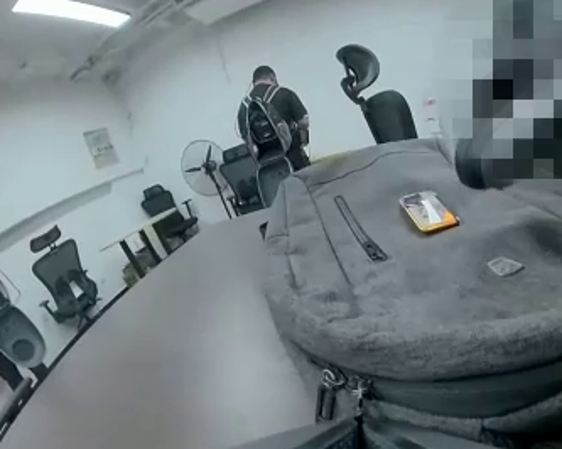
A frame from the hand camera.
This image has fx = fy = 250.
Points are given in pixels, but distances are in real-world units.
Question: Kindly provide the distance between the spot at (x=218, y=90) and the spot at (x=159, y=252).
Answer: 2.28 metres

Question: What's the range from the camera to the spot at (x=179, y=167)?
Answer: 4.03 metres

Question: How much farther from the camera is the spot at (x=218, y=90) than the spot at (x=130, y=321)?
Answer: 3.15 metres

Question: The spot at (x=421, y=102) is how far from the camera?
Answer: 2.80 metres

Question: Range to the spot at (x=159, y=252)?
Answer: 3.57 metres

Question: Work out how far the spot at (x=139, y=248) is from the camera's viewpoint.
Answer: 3.53 metres

